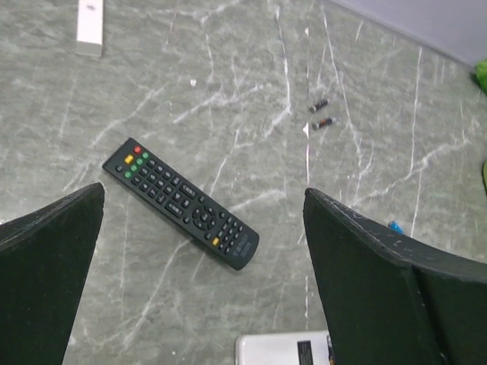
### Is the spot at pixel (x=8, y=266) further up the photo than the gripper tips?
nope

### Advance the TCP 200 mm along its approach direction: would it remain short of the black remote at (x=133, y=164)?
nope

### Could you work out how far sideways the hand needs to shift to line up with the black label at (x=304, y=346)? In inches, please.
3.9 in to the right

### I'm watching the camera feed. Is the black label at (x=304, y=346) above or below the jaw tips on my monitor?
below

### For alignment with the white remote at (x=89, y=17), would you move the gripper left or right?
left

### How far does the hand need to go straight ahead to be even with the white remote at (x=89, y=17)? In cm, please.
30.9 cm

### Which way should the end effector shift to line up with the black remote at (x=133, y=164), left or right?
left

